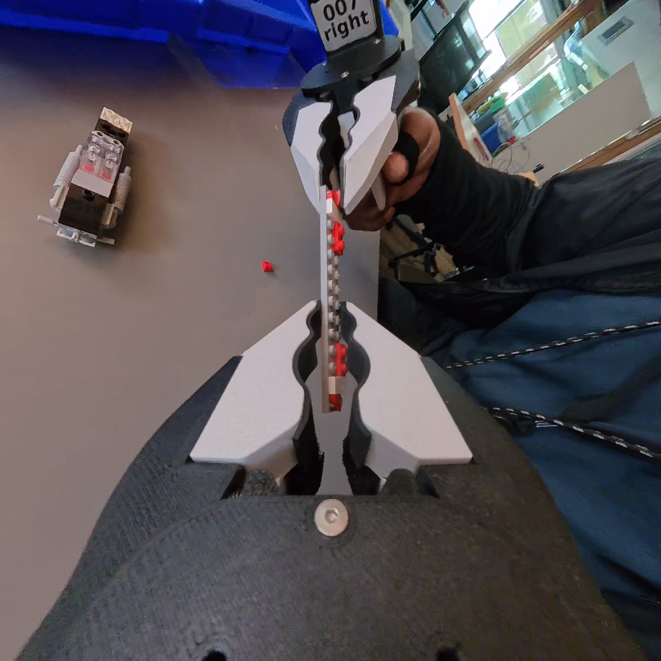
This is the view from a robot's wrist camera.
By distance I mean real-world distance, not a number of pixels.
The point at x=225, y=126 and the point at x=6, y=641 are 36.4 cm apart.
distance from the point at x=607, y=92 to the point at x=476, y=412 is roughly 623.8 cm
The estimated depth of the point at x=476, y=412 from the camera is 7.5 cm.
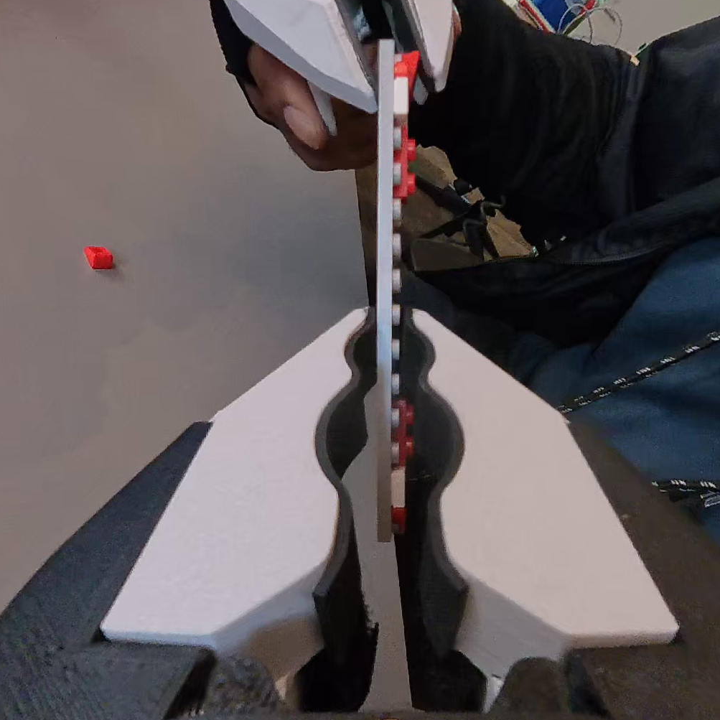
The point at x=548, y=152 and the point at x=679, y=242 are 10.3 cm apart.
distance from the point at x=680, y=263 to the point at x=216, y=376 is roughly 27.0 cm
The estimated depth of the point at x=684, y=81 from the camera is 34.8 cm.
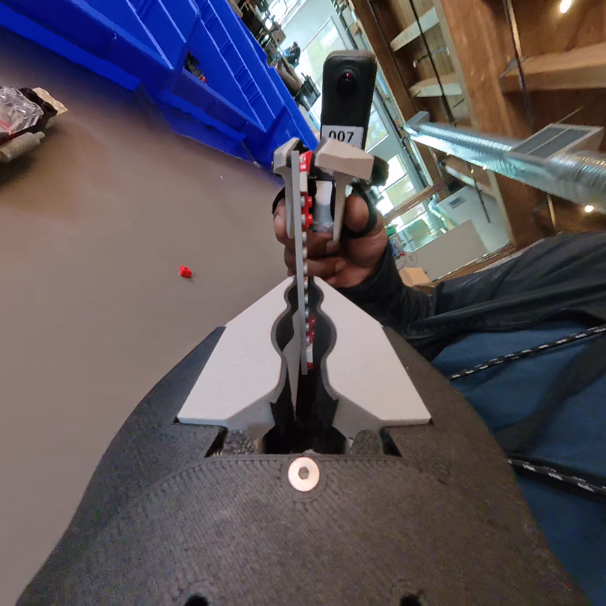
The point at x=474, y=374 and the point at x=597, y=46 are 449.7 cm apart.
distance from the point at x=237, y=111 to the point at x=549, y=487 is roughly 52.1 cm
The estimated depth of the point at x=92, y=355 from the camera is 13.3 cm.
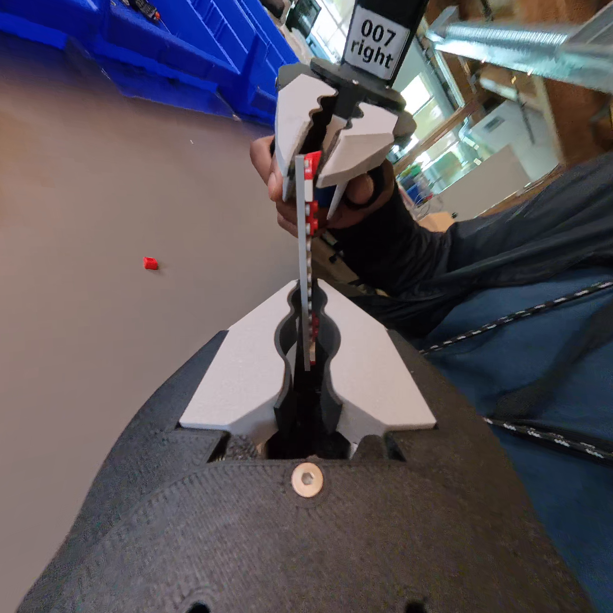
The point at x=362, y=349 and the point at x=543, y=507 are 17.3 cm apart.
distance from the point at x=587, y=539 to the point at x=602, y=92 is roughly 569.5 cm
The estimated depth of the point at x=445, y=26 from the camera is 451.2 cm.
